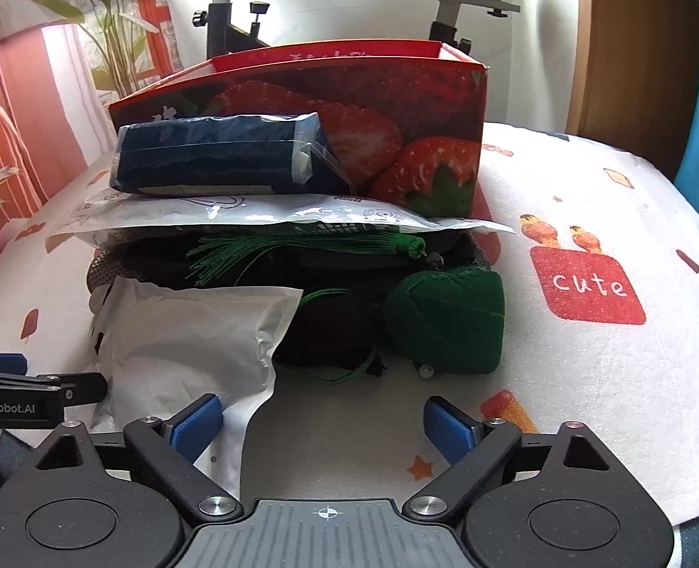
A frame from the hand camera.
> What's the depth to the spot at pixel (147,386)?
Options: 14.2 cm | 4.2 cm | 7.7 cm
14.2 cm
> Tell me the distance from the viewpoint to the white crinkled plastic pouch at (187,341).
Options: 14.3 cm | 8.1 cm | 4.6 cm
14.3 cm
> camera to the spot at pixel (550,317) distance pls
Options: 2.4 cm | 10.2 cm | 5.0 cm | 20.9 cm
20.9 cm
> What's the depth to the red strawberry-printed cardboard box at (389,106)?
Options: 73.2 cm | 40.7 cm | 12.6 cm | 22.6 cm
22.6 cm
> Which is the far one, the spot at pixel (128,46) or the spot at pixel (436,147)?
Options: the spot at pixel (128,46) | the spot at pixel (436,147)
the spot at pixel (128,46)
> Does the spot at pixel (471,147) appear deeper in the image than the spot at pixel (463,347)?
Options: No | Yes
Yes
